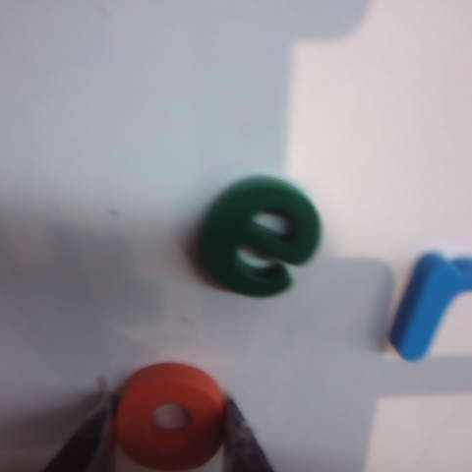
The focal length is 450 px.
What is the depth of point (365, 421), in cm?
10.2
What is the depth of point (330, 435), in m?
0.102
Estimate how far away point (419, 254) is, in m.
0.088
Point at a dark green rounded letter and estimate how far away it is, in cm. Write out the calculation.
Position in the image: (230, 230)
Edge pixels: (221, 285), (293, 187)
Apparent size = √((293 − 221)² + (285 − 187)²) = 122 px
Real size ≈ 2.2 cm
Depth = focal length × real size / apparent size = 450 × 2.2 / 122 = 8.1 cm
